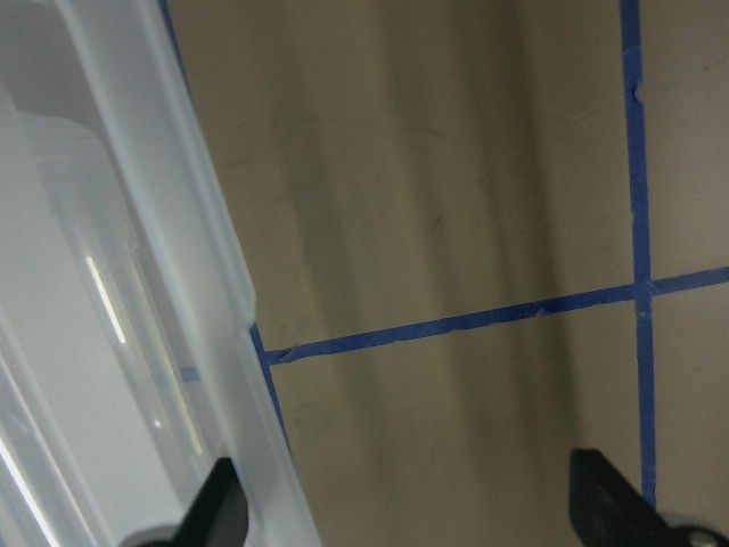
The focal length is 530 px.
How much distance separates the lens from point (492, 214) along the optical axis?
301mm

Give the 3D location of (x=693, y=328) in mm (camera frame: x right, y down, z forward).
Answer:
(200, 34, 323)

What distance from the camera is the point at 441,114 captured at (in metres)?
0.284

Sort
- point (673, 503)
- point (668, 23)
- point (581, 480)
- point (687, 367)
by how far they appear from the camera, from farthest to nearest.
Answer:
point (673, 503) > point (687, 367) > point (668, 23) > point (581, 480)

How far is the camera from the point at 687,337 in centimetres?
32.5

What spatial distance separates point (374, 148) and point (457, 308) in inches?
4.18

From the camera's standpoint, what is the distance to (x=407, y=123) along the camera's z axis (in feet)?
0.936

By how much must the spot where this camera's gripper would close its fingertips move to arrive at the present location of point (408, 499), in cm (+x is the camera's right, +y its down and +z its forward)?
(1.6, 9.6, 20.0)

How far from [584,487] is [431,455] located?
0.737 ft

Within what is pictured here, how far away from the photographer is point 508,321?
0.321m

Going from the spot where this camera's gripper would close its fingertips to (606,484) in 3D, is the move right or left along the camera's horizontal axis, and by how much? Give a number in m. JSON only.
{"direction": "right", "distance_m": 0.044}

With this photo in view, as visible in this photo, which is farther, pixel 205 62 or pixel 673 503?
pixel 673 503

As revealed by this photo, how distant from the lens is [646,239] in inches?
12.06

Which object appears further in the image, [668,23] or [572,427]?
[572,427]

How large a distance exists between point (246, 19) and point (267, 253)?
0.404ft

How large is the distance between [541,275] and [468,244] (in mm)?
48

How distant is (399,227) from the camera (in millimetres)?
303

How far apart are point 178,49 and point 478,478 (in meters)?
0.317

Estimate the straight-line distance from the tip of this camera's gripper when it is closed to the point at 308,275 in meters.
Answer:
0.167

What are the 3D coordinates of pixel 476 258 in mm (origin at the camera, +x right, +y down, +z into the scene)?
(64, -9, 309)

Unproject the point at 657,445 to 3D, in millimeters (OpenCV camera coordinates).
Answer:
(192, 113, 348)

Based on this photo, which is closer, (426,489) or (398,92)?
(398,92)

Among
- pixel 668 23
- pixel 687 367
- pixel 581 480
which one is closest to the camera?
pixel 581 480

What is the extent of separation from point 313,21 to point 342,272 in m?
0.135

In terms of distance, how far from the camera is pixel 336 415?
339mm

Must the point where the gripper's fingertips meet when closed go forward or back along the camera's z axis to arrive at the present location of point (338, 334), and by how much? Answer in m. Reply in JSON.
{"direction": "forward", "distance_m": 0.162}

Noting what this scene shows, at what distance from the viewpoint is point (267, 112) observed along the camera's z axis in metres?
0.283
